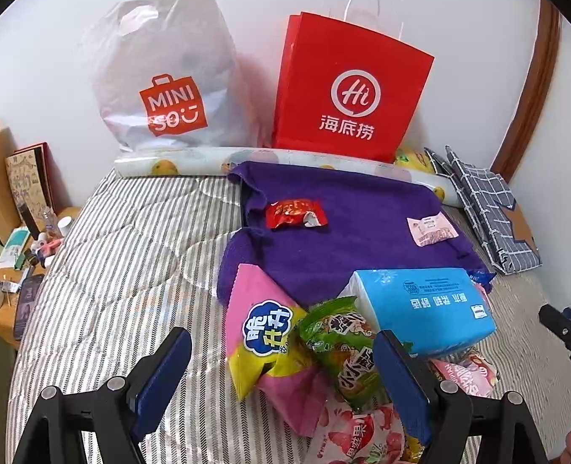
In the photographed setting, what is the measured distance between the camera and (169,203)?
0.330m

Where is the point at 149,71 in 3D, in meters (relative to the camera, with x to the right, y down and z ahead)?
(-0.181, -0.226, 0.271)

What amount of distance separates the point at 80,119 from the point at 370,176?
2.052 ft

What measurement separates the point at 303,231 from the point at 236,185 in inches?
5.23

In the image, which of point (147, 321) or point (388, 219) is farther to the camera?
point (388, 219)

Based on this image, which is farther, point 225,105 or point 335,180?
point 335,180

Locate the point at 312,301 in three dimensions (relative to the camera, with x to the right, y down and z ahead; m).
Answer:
(0.025, 0.065, 0.239)

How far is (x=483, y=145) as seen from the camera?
1.873 ft

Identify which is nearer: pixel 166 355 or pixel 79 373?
pixel 166 355

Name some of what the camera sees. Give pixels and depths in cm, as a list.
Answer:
- pink sachet (431,225): 36.0 cm
- rolled mat (175,166): 35.2 cm
- red snack (296,213): 30.3 cm
- purple towel (340,235): 32.6 cm
- strawberry packet (357,443): 12.9 cm
- green bag (340,346): 15.3 cm

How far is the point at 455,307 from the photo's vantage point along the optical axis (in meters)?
0.199

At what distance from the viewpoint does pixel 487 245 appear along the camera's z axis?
1.257ft

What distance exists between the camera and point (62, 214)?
51.7cm

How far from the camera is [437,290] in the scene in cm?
20.9

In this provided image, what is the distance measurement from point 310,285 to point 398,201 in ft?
0.923

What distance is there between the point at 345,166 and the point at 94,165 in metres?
0.572

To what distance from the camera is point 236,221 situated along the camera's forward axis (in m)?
0.324

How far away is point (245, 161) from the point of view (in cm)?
36.5
